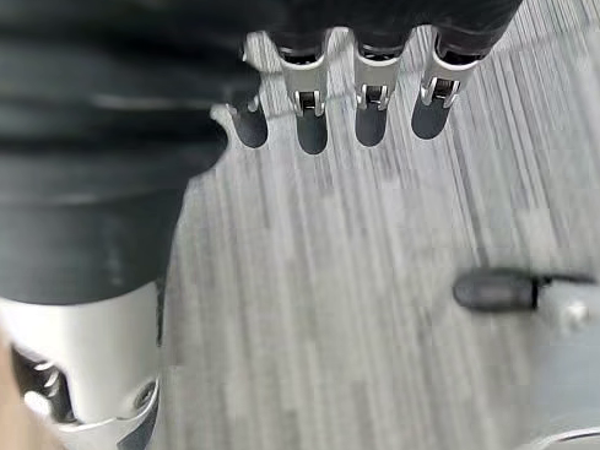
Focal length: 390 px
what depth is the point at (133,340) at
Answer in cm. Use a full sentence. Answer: From where the picture was taken, the point at (133,340) is about 7.4 cm away.
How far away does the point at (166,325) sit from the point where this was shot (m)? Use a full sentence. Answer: The point at (166,325) has a depth from the camera of 0.711 m.
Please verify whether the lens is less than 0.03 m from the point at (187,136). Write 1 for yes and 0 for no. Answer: 0
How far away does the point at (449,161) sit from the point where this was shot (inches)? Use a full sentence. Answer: The distance from the camera to the point at (449,161) is 23.2 in.
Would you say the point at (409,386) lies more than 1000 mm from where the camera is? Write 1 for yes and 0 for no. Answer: 0
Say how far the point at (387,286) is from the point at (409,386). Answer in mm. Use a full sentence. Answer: The 3D distance between the point at (387,286) and the point at (409,386) comes to 148 mm.
